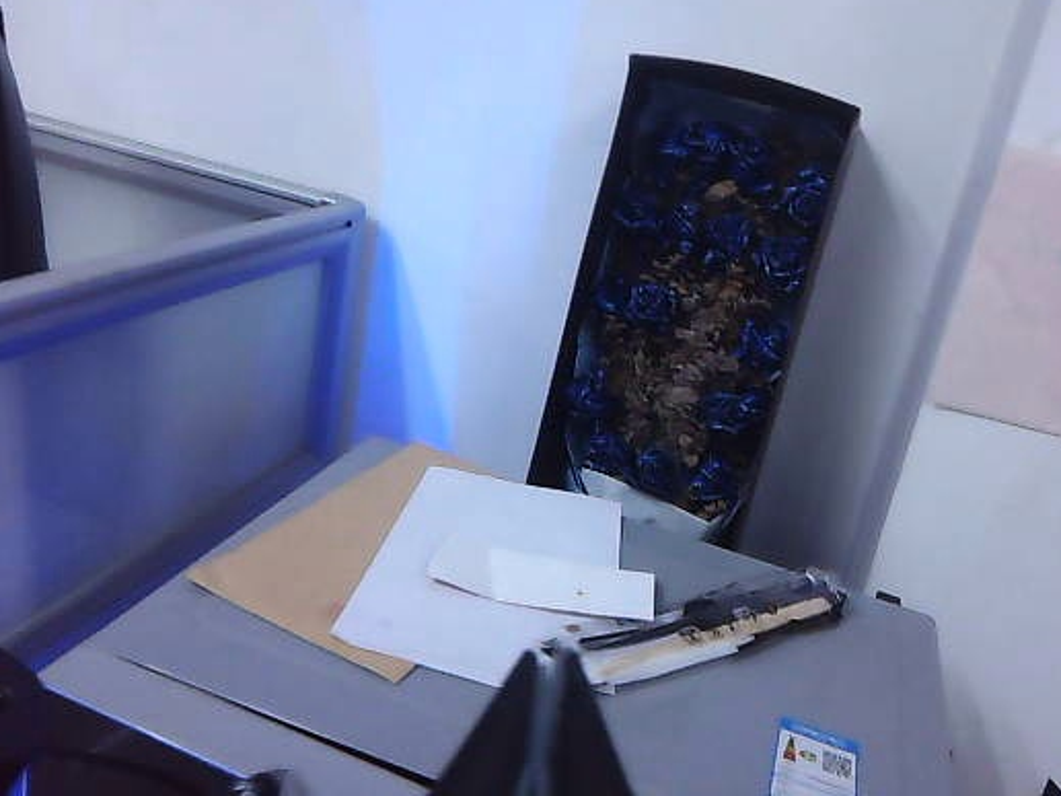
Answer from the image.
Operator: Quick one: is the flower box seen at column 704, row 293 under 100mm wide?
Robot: no
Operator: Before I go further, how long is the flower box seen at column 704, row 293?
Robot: Probably 39.3cm.
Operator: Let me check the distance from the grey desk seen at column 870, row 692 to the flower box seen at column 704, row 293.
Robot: approx 39.5cm
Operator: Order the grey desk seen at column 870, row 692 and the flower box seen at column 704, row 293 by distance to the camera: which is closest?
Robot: The grey desk is nearer the lens.
